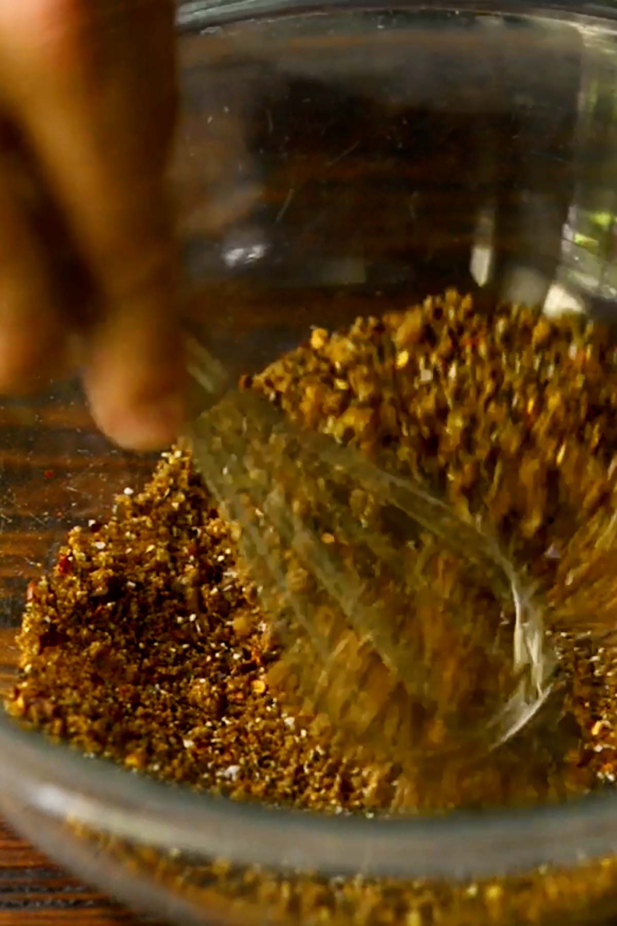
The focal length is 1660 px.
Is the distance from the camera to pixel (151, 411) smaller than the distance from the camera to pixel (158, 480)? (Y/N)
Y

How far does the camera sit from the whisk, in inches?
12.3 inches

Is distance camera to pixel (489, 79) smaller than 6 inches? (Y/N)
N

Looking at this photo, what's the depth of pixel (282, 164), in inches?
14.0 inches

Kindly provide the distance between pixel (282, 164) and the whisk located at (369, 584). Report lengths in inches.
3.9 inches

What is the true 3D distance from pixel (151, 411) to pixel (158, 480), in inches?
2.7 inches

